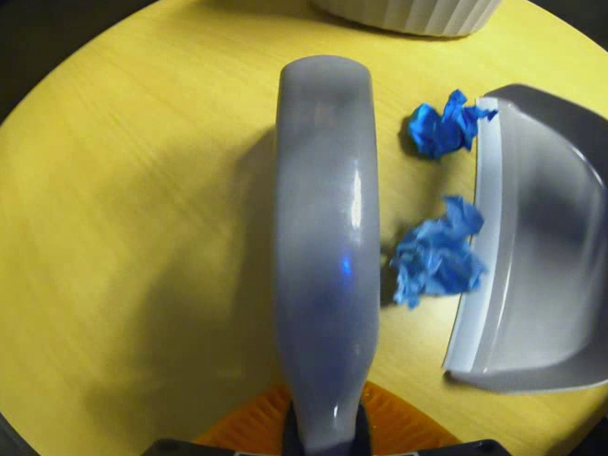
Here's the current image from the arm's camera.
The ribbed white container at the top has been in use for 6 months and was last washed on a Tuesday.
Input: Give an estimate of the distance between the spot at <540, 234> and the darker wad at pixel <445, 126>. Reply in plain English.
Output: Close to 103 mm.
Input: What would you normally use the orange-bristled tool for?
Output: brushing up dirt
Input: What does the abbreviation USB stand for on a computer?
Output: Universal Serial Bus
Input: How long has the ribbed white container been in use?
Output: It has been in use for 6 months.
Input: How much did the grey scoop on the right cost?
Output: I can't tell the price of the scoop from a photo.
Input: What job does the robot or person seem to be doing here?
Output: sweeping up crumpled scraps
